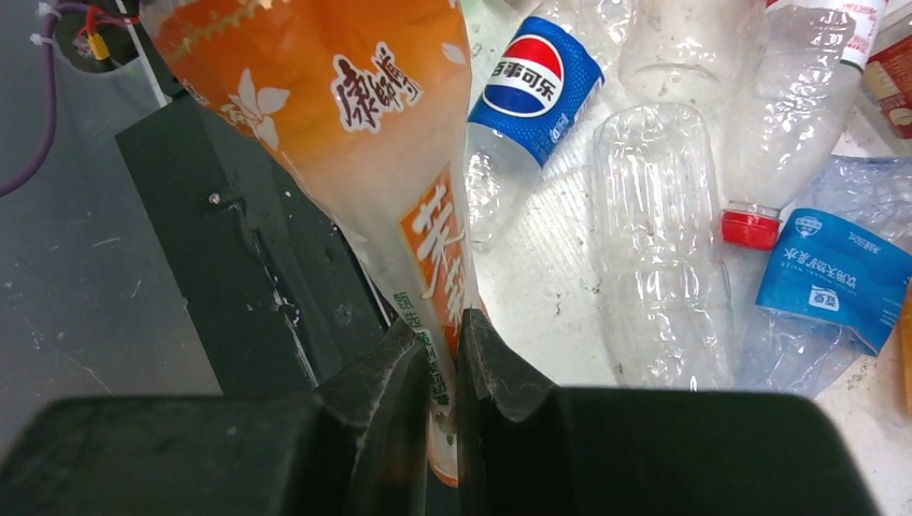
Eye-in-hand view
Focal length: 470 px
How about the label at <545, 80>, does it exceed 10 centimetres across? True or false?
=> False.
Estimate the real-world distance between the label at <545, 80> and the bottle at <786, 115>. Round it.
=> 14 centimetres.
